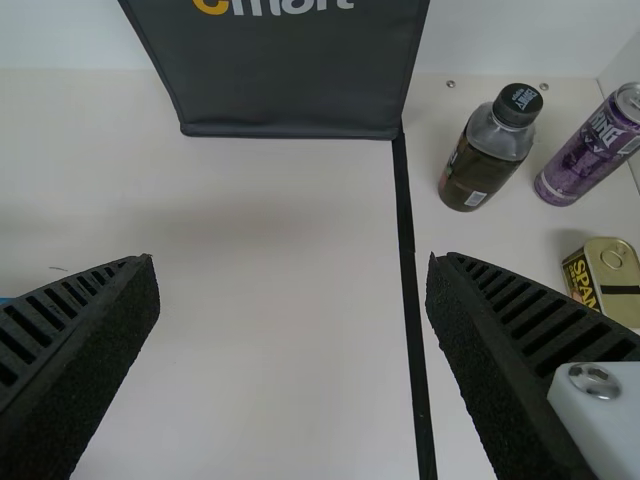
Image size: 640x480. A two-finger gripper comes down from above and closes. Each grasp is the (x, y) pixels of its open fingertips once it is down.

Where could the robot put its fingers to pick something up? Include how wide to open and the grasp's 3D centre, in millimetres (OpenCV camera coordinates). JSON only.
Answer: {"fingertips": [[465, 109], [546, 143]], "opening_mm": 82, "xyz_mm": [179, -110, 379]}

